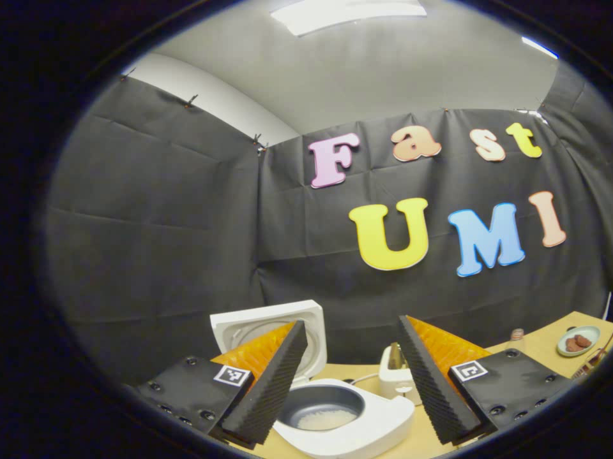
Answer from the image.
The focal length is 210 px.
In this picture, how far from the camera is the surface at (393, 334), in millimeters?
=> ~712 millimeters.
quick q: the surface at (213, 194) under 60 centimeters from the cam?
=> No.
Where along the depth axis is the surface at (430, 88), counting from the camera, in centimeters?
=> ~150.7 centimeters.
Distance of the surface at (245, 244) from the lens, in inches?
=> ~41.6 inches.
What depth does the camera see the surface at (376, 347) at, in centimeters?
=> ~73.0 centimeters.
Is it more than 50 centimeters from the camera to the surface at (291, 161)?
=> Yes.
